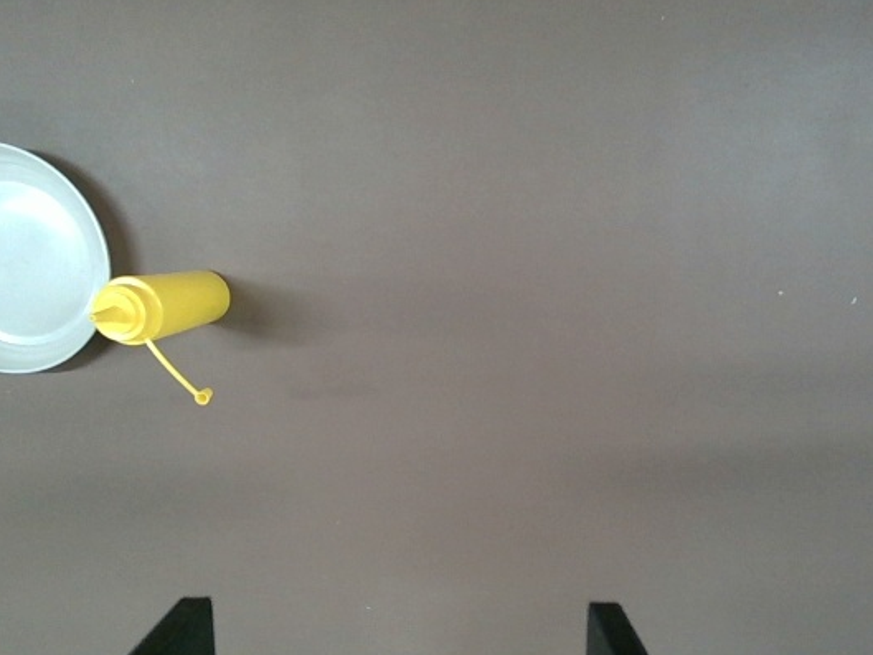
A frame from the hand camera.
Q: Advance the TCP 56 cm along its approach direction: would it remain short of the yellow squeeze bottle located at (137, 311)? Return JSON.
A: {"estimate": false}
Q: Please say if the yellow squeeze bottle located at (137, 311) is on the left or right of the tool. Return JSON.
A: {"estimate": "left"}
